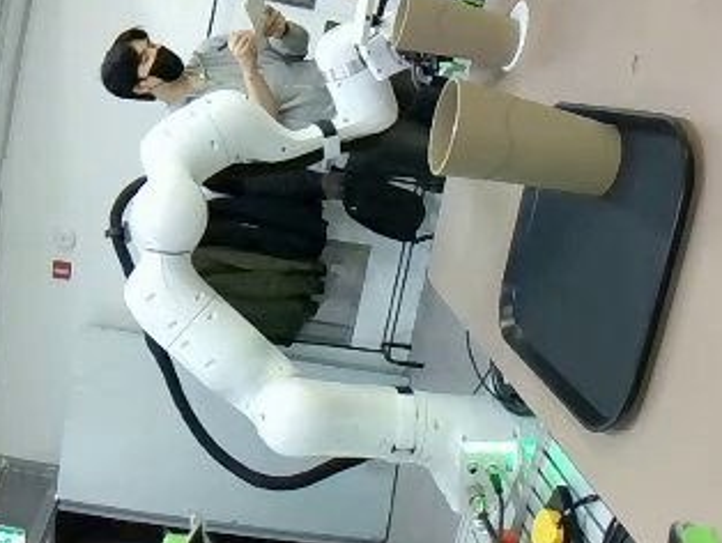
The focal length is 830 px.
From the camera, how far is pixel x=484, y=28?
3.5 feet
Please compute the straight-line distance between pixel x=394, y=484 and pixel x=484, y=28.
13.8 feet
How much distance separates the camera from pixel x=123, y=484?
15.2 feet
How far into the scene is pixel x=516, y=408, counting from the camera?
3.8 feet
What distance separates pixel x=394, y=484 from the camera?
16.3 feet
Are the camera and pixel x=111, y=498 separated by more than 9 feet? Return a boolean.
true
How far does pixel x=5, y=28 lie from the point of view of this shot?
13.3 feet
